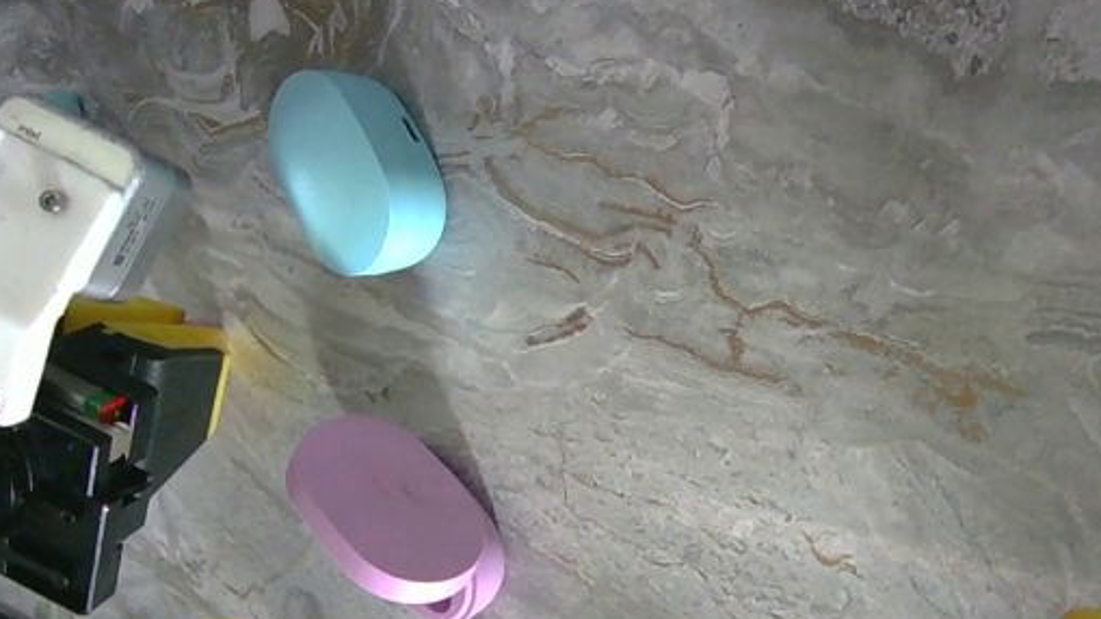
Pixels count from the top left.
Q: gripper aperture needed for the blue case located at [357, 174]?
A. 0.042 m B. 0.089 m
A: A
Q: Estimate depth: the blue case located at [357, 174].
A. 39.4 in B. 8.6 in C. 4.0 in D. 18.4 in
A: B
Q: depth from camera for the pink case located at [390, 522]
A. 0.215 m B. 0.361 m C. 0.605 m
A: A
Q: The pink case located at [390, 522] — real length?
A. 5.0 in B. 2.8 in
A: B
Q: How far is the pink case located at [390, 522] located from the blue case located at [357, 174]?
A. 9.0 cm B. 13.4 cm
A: A
